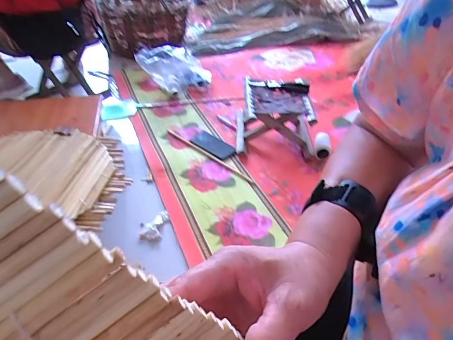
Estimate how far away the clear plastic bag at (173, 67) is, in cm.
138.6
